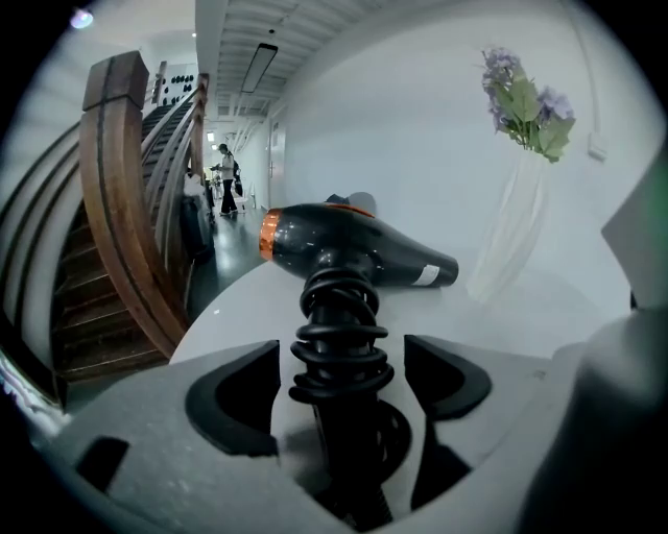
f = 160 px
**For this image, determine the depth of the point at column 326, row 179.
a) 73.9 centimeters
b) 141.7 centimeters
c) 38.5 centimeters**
b

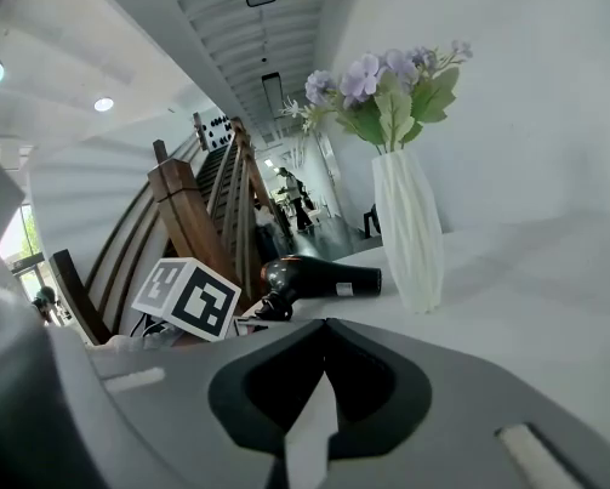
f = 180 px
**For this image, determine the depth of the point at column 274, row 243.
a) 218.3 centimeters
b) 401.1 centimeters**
a

